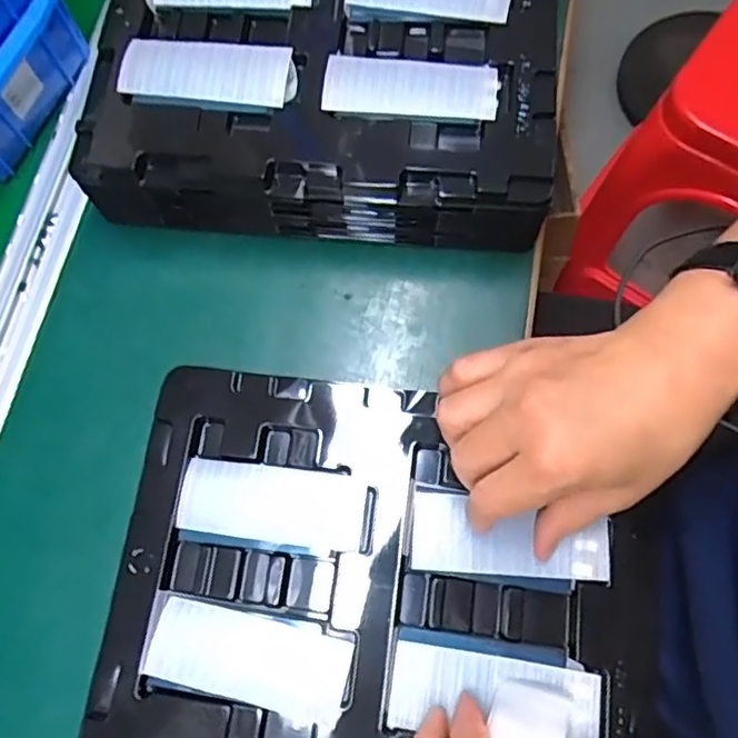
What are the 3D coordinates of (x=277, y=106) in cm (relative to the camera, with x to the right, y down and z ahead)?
(-5.3, -15.3, 37.7)

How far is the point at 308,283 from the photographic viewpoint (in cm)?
40.8

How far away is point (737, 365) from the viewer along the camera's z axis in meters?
0.279

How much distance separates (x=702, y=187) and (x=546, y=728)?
70.9 centimetres

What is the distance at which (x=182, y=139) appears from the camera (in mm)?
371

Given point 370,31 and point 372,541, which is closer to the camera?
point 372,541

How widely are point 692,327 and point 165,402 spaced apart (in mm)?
273

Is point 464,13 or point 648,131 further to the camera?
point 648,131

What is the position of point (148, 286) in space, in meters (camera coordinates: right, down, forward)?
(-0.137, -0.052, 0.405)

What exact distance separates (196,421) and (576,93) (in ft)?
3.815

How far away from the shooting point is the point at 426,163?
36.5cm

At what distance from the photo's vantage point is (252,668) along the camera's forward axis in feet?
1.066

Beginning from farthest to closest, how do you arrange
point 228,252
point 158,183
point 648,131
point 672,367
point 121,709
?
point 648,131 > point 228,252 > point 158,183 > point 121,709 > point 672,367

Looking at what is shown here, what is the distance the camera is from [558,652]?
1.063 ft

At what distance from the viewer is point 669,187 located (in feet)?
2.660

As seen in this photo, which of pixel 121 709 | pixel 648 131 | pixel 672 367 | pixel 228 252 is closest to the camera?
pixel 672 367

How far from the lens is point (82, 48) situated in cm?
45.3

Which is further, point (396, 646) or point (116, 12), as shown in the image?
point (116, 12)

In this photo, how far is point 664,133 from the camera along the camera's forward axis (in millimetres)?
769

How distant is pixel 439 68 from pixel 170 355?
0.234 meters

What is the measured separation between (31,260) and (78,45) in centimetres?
15.6

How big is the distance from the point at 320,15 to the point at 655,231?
0.951 metres

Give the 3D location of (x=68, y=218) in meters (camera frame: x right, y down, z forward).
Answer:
(-0.198, -0.099, 0.429)
